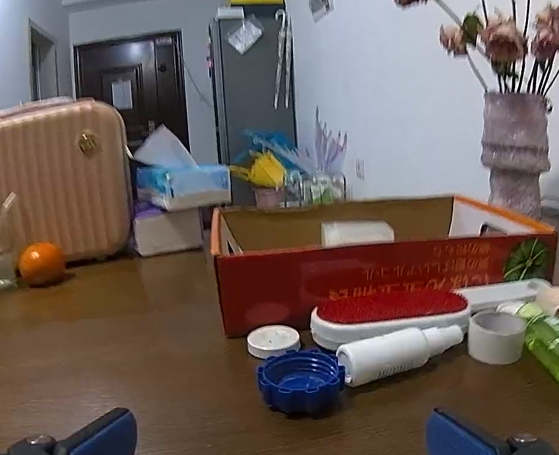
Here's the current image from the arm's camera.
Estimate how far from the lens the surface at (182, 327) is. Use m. Approximately 0.387 m.
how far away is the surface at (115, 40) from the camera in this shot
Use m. Approximately 4.330 m.
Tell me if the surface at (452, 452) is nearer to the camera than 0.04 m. No.
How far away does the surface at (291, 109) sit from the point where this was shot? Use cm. Approximately 317.1 cm.
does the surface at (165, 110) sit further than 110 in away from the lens Yes.
